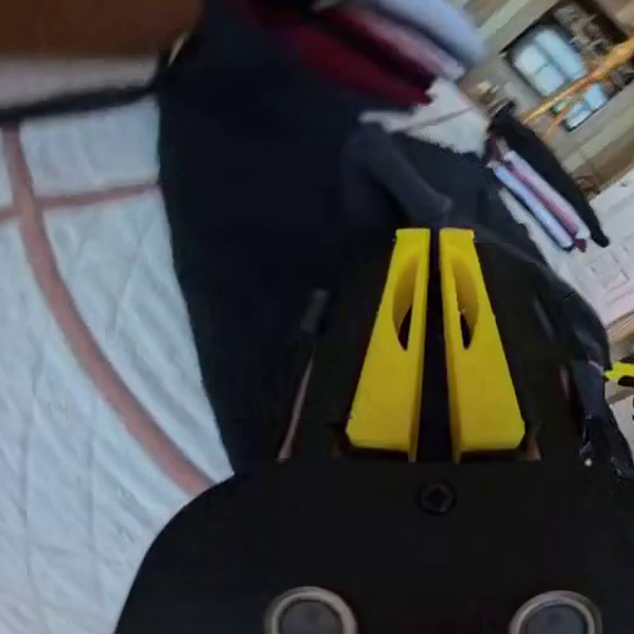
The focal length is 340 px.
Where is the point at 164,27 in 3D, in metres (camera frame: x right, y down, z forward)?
(-0.103, -0.153, 0.147)

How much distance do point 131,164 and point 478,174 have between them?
512 mm

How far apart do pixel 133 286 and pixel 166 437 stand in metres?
0.069

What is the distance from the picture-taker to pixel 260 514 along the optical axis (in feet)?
0.189

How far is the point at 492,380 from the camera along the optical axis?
6.9cm

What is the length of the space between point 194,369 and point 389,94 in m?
0.381

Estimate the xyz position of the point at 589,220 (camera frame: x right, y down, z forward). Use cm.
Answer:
(60.7, -19.6, 58.2)

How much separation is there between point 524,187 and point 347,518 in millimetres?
730

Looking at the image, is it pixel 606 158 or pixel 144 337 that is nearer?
pixel 144 337

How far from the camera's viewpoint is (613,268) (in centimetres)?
172.0

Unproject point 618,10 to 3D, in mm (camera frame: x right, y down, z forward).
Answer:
(2669, -2811, 1410)

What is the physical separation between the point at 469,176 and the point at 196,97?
419 millimetres

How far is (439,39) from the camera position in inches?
10.11

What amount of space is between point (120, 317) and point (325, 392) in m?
0.117

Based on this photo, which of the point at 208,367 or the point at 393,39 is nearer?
the point at 208,367

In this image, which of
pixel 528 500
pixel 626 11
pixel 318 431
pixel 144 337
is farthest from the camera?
pixel 626 11

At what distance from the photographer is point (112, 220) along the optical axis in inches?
6.45

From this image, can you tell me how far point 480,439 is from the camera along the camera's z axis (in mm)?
62

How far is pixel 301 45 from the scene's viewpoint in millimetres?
232

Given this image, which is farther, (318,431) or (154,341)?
(154,341)

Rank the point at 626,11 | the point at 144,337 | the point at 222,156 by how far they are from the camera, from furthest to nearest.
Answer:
1. the point at 626,11
2. the point at 222,156
3. the point at 144,337

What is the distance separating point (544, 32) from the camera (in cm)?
207.0

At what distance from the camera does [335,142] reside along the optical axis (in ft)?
0.912
